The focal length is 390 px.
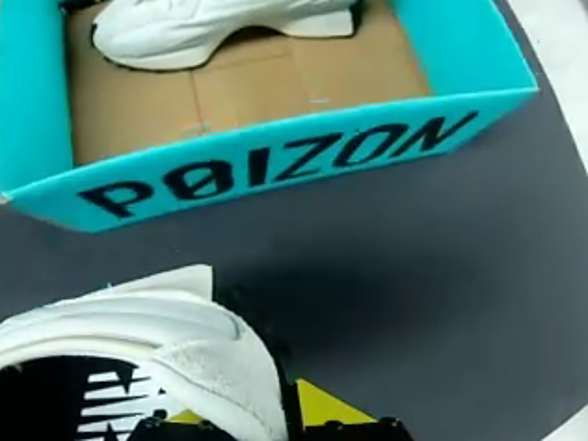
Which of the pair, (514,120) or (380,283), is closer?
(380,283)

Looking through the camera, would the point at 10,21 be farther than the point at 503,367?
No

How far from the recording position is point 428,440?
0.365 meters

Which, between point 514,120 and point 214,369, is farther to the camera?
point 514,120

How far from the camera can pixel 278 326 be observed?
0.364m

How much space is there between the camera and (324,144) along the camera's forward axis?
0.918 feet

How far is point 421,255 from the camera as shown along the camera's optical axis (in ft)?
1.286

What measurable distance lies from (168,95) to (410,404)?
1.336 ft

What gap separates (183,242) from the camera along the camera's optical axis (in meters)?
0.364

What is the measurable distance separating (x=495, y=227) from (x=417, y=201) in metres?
0.105

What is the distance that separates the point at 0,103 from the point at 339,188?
1.028 ft

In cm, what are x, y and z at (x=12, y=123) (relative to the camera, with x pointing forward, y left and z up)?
(23.2, 20.7, 7.6)

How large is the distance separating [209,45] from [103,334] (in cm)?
34.9

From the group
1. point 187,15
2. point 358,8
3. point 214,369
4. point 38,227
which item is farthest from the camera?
point 358,8

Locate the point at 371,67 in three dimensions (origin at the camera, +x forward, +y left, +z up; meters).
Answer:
(0.409, -0.086, 0.169)

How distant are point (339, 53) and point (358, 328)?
0.959 feet

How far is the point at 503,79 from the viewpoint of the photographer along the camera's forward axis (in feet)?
0.968

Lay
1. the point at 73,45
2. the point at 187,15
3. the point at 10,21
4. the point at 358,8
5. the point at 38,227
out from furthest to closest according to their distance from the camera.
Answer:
the point at 358,8 → the point at 73,45 → the point at 38,227 → the point at 187,15 → the point at 10,21

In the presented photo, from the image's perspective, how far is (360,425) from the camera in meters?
0.083

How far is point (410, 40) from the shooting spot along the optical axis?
16.43 inches

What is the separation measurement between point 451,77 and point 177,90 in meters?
0.283

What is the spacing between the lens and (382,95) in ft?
1.329

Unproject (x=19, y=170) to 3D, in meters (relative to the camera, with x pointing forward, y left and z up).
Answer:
(0.234, 0.197, 0.040)
